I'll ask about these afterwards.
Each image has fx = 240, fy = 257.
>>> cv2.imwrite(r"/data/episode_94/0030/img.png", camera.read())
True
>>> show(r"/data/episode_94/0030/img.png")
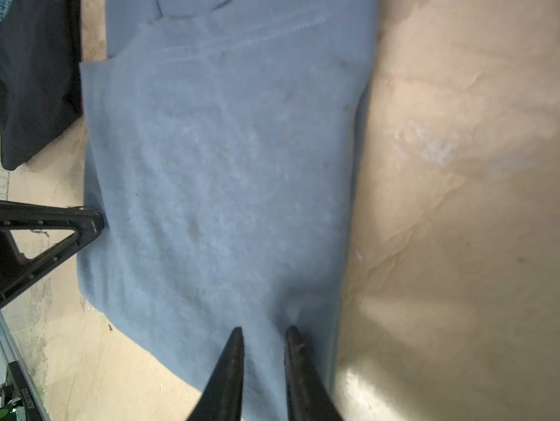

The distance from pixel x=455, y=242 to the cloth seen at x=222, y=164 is 99 mm.
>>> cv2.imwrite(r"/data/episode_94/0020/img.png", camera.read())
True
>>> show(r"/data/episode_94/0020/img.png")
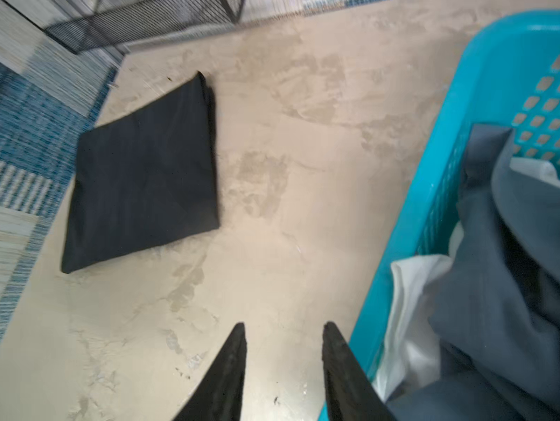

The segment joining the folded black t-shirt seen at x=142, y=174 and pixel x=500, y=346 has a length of 391 mm.
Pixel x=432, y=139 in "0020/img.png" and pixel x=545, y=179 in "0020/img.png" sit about 101 mm from each other.
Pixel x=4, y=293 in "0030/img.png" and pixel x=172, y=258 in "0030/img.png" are 112 mm apart.
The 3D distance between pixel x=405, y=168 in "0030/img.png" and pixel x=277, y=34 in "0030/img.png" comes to 75 mm.
